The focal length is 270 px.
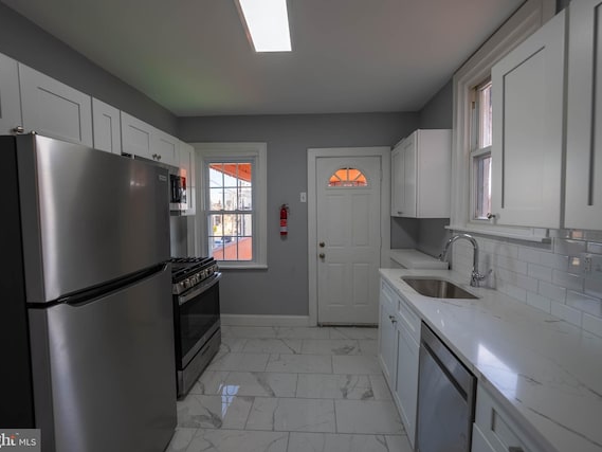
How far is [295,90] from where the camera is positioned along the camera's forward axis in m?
2.56

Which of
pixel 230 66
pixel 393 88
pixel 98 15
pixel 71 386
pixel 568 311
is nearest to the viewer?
pixel 71 386

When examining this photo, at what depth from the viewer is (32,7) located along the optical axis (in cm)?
154

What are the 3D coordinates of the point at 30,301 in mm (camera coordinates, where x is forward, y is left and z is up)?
(931, 915, -254)

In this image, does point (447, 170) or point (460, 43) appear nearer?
point (460, 43)

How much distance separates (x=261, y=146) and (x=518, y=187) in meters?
2.63

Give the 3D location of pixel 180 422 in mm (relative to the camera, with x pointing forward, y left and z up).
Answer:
(1844, 815, -1333)

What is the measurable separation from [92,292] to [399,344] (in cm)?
174

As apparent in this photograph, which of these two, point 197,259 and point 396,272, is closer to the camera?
point 396,272

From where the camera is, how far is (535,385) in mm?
797

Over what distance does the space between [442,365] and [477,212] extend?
1358mm

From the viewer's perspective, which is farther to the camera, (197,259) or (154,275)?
(197,259)

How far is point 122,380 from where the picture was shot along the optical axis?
1.23 m

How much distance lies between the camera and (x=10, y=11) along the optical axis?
1.54 meters

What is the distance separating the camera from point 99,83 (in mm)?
2143

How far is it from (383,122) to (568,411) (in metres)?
3.00

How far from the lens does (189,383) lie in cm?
213

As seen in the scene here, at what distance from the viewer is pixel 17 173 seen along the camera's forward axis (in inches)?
35.3

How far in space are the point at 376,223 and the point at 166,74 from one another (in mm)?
2548

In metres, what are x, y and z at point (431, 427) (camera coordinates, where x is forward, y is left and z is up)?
(1.27, -0.62, -0.96)

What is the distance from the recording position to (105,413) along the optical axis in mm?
1131

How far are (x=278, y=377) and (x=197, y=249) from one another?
1.79m

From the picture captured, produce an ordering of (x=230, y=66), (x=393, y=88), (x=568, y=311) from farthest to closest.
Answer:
1. (x=393, y=88)
2. (x=230, y=66)
3. (x=568, y=311)
